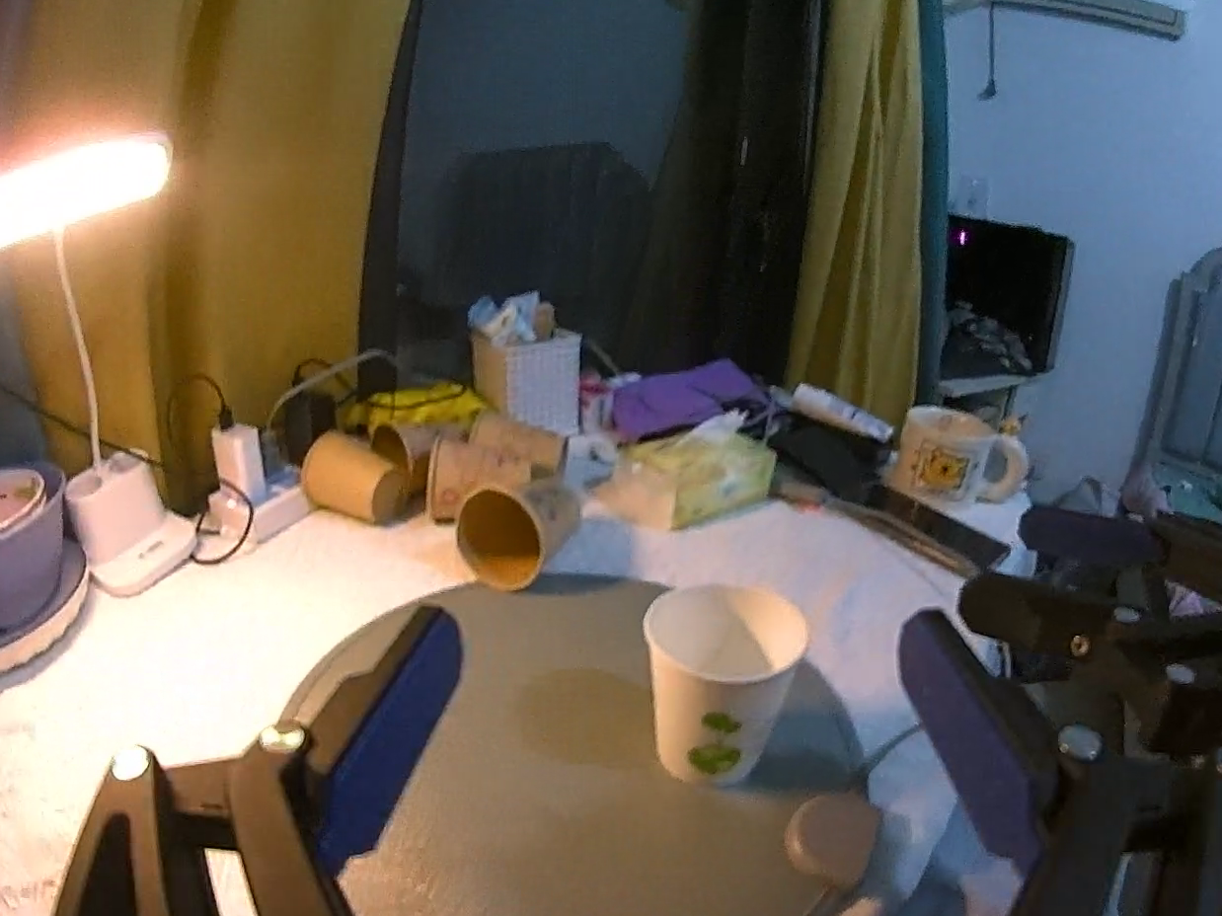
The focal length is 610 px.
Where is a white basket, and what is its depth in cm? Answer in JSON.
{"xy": [533, 380], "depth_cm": 63.4}
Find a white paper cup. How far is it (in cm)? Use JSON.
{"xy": [725, 647], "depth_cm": 29.1}
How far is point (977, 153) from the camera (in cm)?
177.7
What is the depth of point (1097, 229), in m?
1.638
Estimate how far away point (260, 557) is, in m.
0.394
